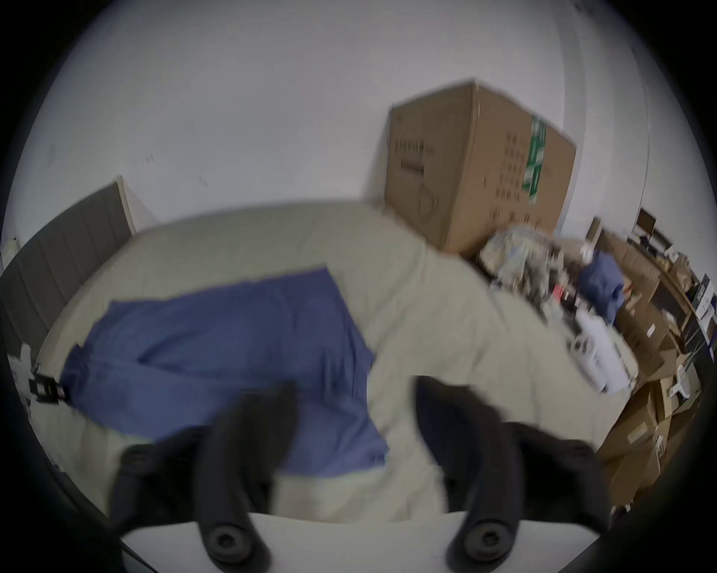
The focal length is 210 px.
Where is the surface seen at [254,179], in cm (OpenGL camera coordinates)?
(-49.8, 51.4, -85.4)

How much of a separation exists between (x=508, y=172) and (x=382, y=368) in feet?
1.911

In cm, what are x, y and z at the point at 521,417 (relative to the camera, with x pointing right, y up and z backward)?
(23.3, -18.7, -20.5)

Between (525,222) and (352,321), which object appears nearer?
(352,321)

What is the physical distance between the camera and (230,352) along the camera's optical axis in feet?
0.883

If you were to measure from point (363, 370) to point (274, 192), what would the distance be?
0.959 m

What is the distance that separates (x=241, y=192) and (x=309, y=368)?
97.8cm

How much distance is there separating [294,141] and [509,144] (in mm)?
850

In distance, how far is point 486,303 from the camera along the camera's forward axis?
0.401 m

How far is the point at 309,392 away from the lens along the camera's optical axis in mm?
240

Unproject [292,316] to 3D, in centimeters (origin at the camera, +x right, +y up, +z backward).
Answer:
(-10.9, -4.8, -33.4)

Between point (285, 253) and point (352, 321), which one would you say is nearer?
point (352, 321)

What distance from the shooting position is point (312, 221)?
0.713m

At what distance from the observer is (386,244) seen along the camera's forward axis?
0.585 meters

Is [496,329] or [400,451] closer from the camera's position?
[400,451]

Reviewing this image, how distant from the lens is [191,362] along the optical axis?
9.60 inches

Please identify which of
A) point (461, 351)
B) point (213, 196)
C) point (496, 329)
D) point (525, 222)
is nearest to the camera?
point (461, 351)

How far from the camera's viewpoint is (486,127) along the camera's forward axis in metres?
0.349

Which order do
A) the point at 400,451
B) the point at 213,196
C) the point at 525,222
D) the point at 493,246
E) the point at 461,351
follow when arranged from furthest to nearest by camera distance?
the point at 213,196, the point at 525,222, the point at 493,246, the point at 461,351, the point at 400,451

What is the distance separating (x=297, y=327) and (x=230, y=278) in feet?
0.783

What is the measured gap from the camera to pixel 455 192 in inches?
18.55

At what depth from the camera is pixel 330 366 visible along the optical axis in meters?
0.273

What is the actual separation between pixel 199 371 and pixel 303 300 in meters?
0.210
